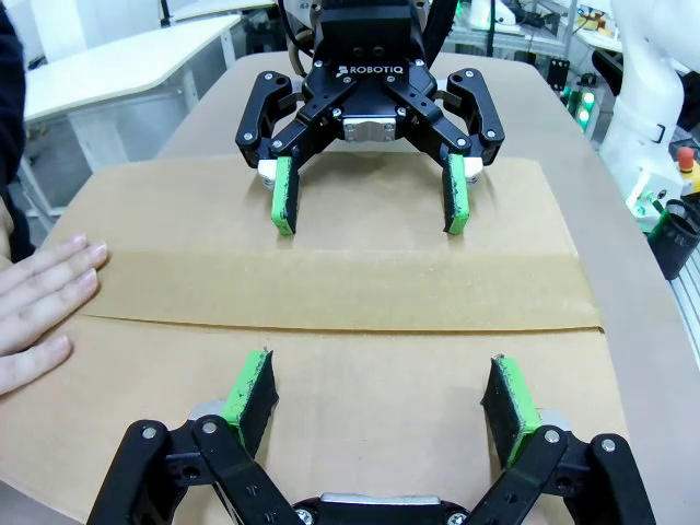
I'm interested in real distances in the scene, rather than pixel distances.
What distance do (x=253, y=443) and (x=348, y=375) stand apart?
54mm

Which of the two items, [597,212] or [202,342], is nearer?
[202,342]

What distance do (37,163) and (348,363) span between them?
2765mm

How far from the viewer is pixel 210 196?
24.2cm

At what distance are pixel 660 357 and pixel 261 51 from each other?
2.777 metres

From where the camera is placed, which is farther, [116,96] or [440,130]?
[116,96]

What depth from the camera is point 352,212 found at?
22.1 cm

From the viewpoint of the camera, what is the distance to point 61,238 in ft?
0.745

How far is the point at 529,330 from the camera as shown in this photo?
16.6cm

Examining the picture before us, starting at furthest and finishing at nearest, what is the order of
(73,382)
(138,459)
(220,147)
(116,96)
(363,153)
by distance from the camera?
(116,96)
(220,147)
(363,153)
(73,382)
(138,459)

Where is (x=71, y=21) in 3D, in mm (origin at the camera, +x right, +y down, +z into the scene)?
(-1114, -986, 1071)

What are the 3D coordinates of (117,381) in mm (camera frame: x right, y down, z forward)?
(-106, 52, 155)

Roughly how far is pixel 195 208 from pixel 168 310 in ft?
0.255

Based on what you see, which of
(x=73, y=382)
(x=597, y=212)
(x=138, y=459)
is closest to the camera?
(x=138, y=459)

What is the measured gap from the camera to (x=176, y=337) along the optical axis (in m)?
0.173

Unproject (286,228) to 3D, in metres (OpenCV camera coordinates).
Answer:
(-0.034, -0.021, 0.205)

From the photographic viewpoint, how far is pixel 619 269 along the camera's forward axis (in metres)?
0.320

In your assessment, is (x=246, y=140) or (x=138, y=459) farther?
(x=246, y=140)

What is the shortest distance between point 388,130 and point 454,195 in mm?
54

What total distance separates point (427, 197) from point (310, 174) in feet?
0.251

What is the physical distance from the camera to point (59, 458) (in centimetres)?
12.7

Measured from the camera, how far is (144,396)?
150mm

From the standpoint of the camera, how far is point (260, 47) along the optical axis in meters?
2.369
